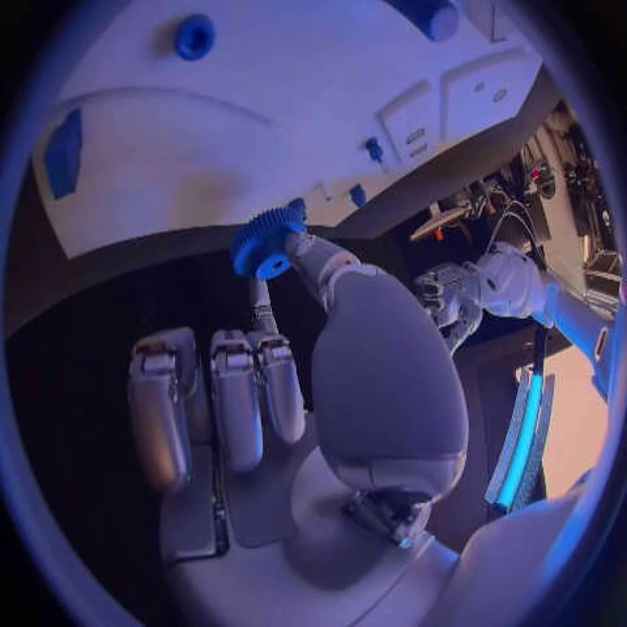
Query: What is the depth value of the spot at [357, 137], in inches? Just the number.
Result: 5.1
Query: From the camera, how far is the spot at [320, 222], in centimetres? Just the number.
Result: 29.6
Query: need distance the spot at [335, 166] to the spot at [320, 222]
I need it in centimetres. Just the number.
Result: 13.4
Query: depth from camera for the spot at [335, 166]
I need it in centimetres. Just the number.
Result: 16.2
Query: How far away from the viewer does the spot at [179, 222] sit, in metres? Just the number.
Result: 0.125
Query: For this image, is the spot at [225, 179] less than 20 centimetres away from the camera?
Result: yes
